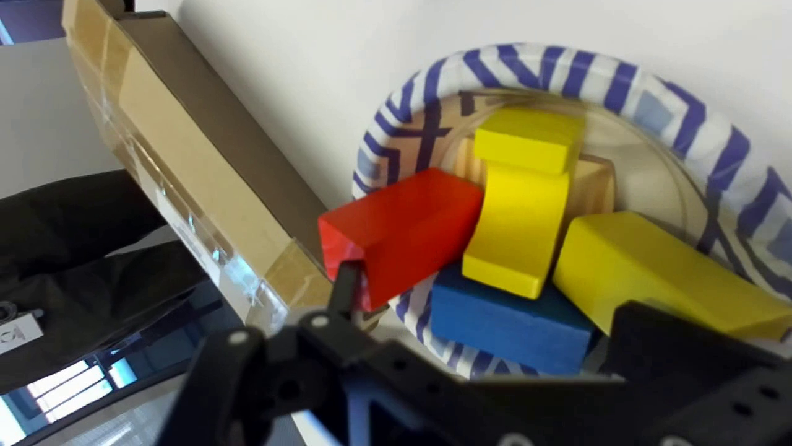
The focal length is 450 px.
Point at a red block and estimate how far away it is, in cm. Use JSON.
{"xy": [402, 230], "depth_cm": 16.3}
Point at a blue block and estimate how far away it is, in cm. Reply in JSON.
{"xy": [504, 329], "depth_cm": 17.3}
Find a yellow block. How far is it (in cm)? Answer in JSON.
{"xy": [649, 267], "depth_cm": 13.7}
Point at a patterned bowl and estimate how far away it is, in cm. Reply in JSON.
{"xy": [557, 71], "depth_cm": 12.0}
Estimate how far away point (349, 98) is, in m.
0.241
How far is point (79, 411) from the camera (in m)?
0.619
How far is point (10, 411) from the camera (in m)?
2.593
